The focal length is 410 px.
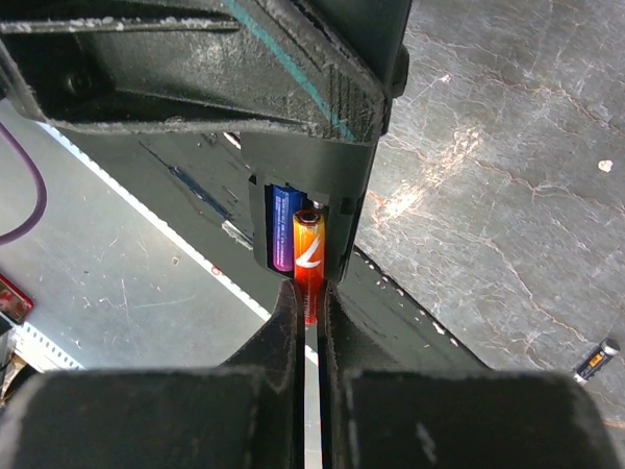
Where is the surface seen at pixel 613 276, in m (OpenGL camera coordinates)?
(0.185, -0.026, -0.245)

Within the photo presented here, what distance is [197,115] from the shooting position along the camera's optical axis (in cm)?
9.6

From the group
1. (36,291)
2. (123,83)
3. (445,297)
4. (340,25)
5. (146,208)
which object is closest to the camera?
(340,25)

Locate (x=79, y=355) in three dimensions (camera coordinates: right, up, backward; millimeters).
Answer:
(-323, -169, -563)

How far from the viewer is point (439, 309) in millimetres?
305

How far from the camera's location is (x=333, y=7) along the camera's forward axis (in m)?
0.079

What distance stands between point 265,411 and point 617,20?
234mm

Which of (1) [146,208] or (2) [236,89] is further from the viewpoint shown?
(1) [146,208]

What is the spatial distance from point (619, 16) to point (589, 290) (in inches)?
6.18

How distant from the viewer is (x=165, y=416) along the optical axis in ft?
0.105

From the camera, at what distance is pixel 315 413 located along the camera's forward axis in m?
0.413

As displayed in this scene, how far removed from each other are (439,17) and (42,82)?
0.191m

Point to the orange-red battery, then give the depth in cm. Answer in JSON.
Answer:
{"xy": [307, 256], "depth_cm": 13.2}

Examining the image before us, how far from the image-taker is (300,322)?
0.119 metres

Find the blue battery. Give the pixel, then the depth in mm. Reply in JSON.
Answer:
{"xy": [284, 229], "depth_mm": 135}

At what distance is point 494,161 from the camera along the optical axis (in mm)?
237

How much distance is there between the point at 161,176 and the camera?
1.103 feet

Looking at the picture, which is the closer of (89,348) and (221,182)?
(221,182)

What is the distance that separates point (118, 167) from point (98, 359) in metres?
0.324
